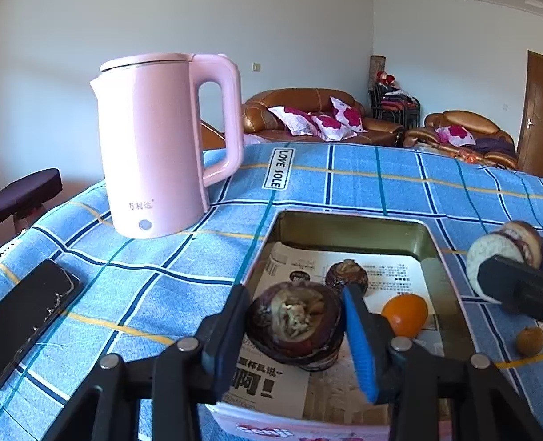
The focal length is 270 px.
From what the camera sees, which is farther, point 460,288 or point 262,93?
point 262,93

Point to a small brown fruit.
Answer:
(529,341)

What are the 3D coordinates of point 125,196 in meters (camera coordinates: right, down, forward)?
(-0.174, -0.028, 0.288)

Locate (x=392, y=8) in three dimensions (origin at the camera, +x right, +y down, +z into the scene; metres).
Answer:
(1.879, -3.525, 3.112)

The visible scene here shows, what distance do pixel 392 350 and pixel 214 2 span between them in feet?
9.114

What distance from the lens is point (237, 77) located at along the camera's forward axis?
0.291 metres

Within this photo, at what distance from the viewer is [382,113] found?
3.536 metres

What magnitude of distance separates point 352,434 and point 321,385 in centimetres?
6.0

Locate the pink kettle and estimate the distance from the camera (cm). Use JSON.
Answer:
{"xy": [161, 142], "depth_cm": 27.7}

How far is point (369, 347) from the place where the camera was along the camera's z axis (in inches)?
2.88

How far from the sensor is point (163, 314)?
199mm

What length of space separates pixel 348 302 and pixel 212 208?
0.298 m

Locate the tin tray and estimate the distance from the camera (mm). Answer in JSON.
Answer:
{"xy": [349, 221], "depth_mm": 255}

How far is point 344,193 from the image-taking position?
0.369 m

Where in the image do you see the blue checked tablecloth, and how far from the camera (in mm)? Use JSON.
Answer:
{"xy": [347, 173], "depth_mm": 396}

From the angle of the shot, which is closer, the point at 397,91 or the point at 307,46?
the point at 307,46

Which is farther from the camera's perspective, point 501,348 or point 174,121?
point 174,121

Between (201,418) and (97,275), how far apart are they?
19.1cm

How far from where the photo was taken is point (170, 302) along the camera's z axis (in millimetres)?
211

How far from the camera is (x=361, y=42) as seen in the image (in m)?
3.409

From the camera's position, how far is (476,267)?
94mm
